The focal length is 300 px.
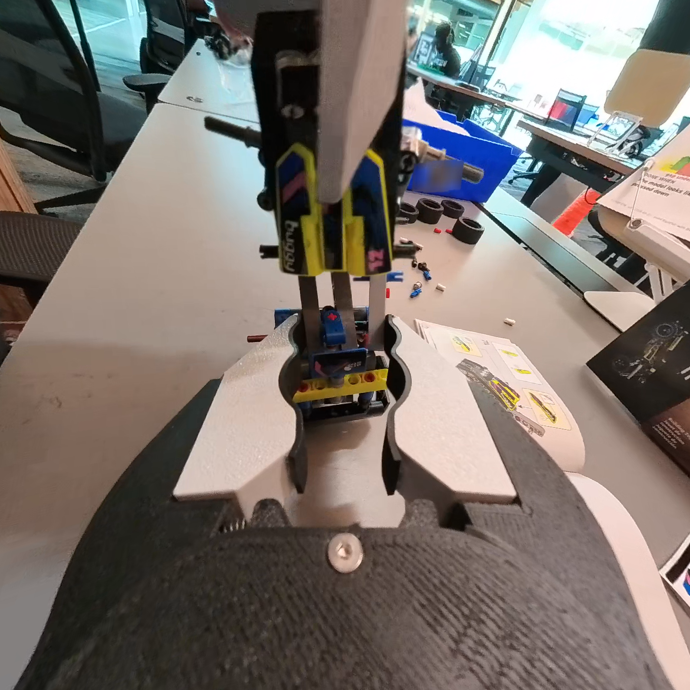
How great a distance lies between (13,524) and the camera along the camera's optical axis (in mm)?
126

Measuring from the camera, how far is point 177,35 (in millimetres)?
2297

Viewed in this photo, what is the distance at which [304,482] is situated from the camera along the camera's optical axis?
16.0 cm

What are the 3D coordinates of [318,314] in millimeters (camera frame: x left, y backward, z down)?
(11, -122, -13)

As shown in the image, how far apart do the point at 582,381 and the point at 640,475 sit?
89mm

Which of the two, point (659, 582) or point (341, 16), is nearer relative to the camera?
point (341, 16)

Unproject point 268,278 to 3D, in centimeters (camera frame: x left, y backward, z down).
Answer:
(7.2, -27.9, -6.3)

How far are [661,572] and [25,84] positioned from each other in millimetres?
1693

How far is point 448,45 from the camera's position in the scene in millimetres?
3783

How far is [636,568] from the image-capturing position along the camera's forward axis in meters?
0.16

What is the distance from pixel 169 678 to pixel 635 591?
223 millimetres

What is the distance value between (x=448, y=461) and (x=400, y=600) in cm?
3.1

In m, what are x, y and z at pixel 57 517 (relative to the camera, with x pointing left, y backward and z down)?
(0.126, -0.131, 0.075)

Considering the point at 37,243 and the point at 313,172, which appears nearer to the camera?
the point at 313,172

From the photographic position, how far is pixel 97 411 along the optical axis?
6.46 inches

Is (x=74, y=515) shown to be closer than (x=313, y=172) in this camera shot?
No

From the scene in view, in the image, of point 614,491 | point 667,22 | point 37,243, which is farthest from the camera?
point 667,22

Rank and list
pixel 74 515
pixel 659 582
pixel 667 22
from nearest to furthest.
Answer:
pixel 74 515
pixel 659 582
pixel 667 22

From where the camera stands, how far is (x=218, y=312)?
0.770 ft

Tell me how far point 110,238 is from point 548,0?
6871mm

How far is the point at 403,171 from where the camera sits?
96mm

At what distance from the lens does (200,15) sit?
2296mm

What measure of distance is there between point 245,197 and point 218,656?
42.3cm
